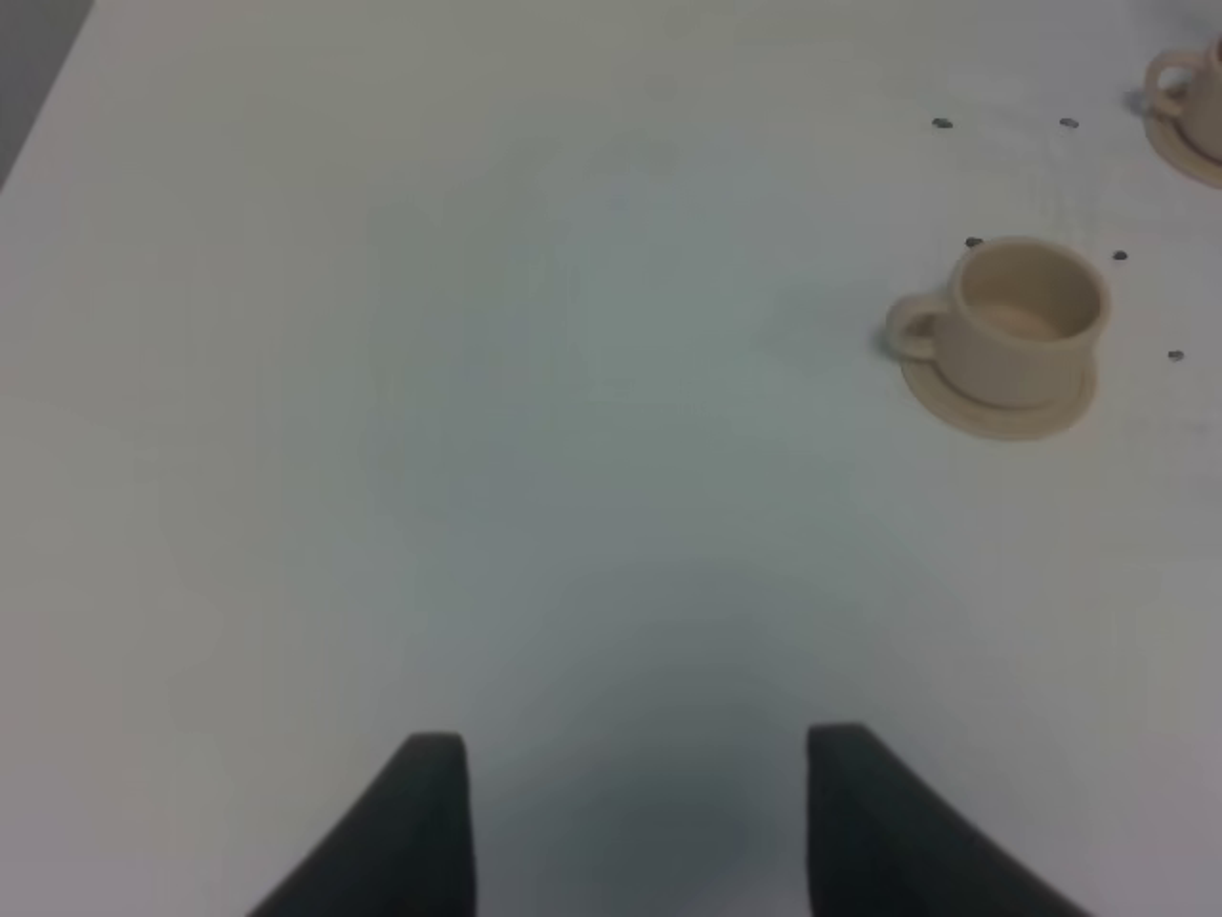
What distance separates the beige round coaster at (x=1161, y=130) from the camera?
Approx. 18.8 in.
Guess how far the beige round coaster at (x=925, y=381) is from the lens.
Approx. 15.7 in.
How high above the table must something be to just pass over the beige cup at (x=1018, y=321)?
Approx. 1.6 in.
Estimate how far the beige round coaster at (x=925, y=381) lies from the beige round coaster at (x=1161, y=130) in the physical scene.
Approx. 7.0 in.
